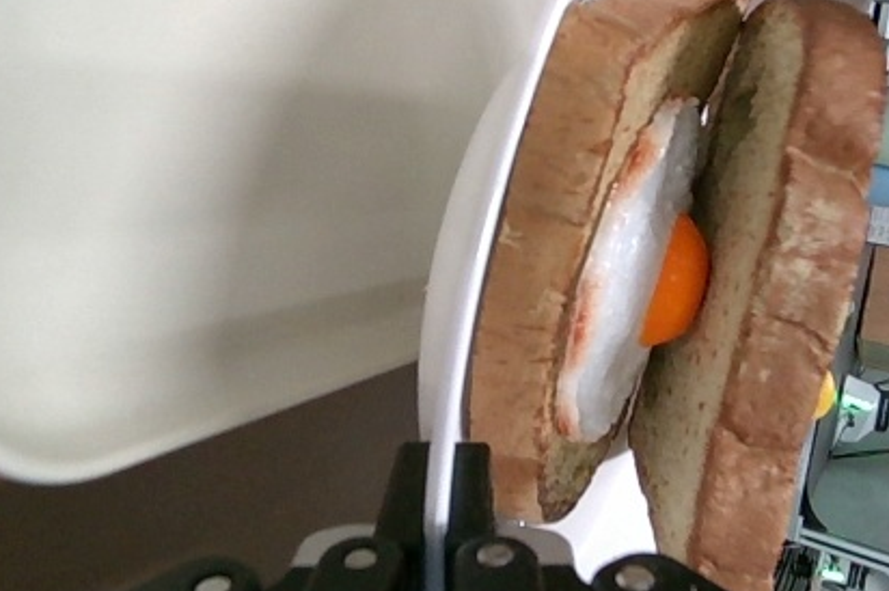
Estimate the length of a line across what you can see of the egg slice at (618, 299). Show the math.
Real size: about 7.7 cm
Edges: (579, 441), (673, 100)
Size in the image = sqrt((673 - 579)^2 + (441 - 100)^2) = 354 px
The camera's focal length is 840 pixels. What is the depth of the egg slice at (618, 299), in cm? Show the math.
Distance from the camera = focal length * real size / size in the image = 840 * 7.7 / 354 = 18.3 cm
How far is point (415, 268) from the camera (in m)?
0.237
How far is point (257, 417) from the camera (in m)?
0.187
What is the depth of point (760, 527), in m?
0.165
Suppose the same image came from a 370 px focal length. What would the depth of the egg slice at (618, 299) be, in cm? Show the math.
Distance from the camera = focal length * real size / size in the image = 370 * 7.7 / 354 = 8.0 cm
